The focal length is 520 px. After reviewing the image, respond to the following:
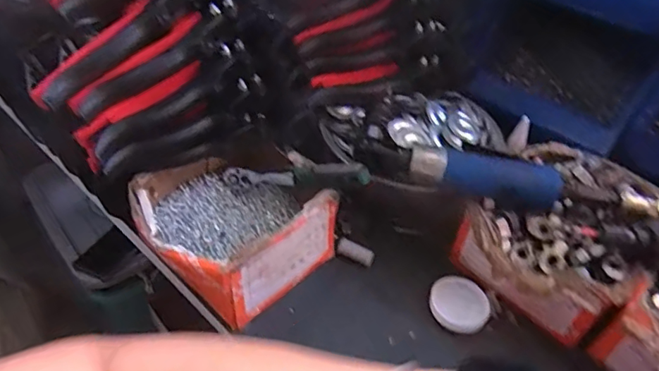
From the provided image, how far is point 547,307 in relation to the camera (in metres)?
0.42

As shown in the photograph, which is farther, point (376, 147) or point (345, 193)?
point (345, 193)

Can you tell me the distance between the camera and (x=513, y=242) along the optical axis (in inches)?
17.86

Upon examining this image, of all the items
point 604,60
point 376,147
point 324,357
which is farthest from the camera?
point 604,60

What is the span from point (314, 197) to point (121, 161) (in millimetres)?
164

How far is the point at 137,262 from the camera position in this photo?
824mm

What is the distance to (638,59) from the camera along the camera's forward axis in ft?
2.00

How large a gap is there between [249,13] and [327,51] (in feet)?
0.36

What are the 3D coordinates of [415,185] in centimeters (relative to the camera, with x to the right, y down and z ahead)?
(7.5, -0.1, 46.7)

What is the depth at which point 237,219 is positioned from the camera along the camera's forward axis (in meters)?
0.49

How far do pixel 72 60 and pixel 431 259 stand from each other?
356 millimetres

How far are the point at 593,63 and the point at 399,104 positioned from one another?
281 millimetres

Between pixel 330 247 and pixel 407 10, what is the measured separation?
0.25 m

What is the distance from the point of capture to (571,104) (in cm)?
65.5

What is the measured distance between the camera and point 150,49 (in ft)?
1.38

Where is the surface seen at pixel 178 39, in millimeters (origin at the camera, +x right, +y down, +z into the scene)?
(-128, -124, 431)

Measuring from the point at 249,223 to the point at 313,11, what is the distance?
0.711ft

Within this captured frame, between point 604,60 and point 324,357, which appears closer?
point 324,357

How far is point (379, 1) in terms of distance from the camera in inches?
20.61

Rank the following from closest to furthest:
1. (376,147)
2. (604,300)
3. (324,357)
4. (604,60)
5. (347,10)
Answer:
(324,357)
(604,300)
(376,147)
(347,10)
(604,60)

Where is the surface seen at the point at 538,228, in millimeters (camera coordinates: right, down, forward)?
(175, 36, 451)

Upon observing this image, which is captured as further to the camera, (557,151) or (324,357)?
(557,151)

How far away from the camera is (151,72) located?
0.41 metres
